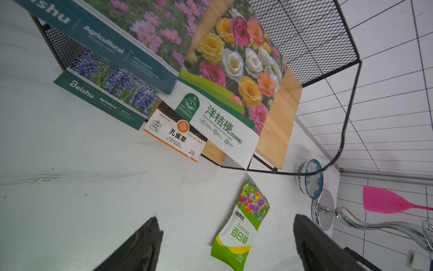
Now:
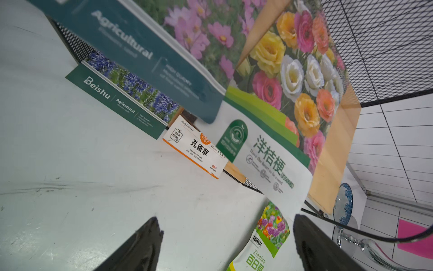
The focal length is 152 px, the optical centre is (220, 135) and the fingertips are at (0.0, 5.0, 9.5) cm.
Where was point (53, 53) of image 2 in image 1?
[42, 63]
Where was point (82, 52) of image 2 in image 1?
[67, 60]
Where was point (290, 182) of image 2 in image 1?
[239, 139]
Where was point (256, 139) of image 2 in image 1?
[207, 107]
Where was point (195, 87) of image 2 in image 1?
[155, 70]
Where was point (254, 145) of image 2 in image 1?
[206, 112]
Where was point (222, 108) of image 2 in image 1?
[176, 85]
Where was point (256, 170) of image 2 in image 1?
[209, 129]
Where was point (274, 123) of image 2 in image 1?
[221, 97]
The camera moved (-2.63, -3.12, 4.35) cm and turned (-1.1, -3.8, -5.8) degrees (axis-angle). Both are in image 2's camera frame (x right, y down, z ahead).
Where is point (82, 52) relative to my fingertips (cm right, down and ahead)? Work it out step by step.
Match in image 1: (67, 60)
Lens distortion: small, but non-square pixels can throw off triangulation
Depth by eye ≈ 17.9 cm
Right of the camera ≈ -16.4 cm
Down from the camera ≈ -9.1 cm
From the fingertips = (right, down, depth) - fingertips = (-16.4, -9.1, 17.9) - (0.0, 5.0, 9.5) = (-16.4, -14.1, 8.4) cm
If I closed now, would that point be between the fingertips? no
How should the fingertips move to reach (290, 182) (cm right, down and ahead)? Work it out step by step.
Match in image 1: (239, 139)
Lens distortion: small, but non-square pixels can throw off triangulation
Depth by eye ≈ 12.4 cm
Right of the camera ≈ 5.7 cm
Down from the camera ≈ 3.6 cm
From the fingertips = (right, down, depth) - fingertips = (5.7, 3.6, 12.4) - (0.0, 5.0, 9.5) = (5.7, -1.4, 2.9) cm
If I closed now, would that point be between the fingertips? no
